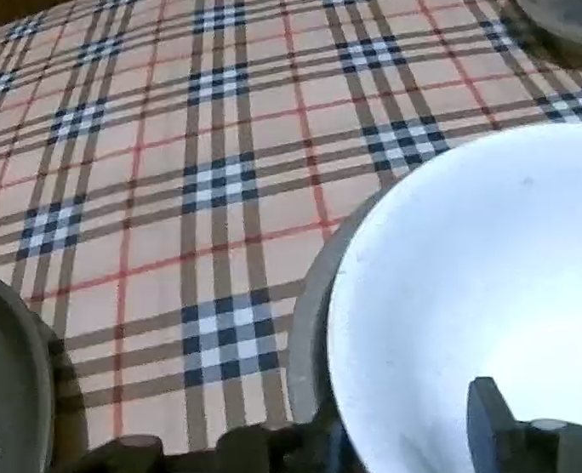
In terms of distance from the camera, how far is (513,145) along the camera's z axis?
0.183m

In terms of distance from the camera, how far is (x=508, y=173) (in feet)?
0.597

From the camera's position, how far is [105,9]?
53.1 cm

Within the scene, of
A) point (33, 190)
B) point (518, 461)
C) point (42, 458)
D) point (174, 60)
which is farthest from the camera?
point (174, 60)

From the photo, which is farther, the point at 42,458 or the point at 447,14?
the point at 447,14

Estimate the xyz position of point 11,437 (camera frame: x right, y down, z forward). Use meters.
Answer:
(-0.118, 0.079, 0.234)

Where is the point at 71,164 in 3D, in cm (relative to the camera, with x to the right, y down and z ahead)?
(-13.5, -4.3, 36.9)

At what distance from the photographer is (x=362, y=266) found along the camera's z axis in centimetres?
15.2

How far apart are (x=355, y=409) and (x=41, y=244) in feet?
0.827

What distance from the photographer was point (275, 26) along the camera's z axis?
0.439m

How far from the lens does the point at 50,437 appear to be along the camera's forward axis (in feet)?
0.692

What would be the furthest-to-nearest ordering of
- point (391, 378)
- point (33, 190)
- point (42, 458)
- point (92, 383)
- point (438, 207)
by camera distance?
point (33, 190)
point (92, 383)
point (42, 458)
point (438, 207)
point (391, 378)

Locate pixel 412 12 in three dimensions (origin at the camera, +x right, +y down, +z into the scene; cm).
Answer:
(8.1, -15.9, 42.4)

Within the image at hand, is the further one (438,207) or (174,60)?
(174,60)

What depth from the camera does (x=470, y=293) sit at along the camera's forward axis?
6.60 inches

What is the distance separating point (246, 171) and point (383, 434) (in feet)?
0.734

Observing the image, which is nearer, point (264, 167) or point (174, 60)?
point (264, 167)

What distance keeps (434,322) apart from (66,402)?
0.554 ft

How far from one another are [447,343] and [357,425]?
4.9 centimetres

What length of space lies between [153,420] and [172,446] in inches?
0.57

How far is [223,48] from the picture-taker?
0.429m

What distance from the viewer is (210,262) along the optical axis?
28.8 cm

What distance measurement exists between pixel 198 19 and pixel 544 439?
0.439 m
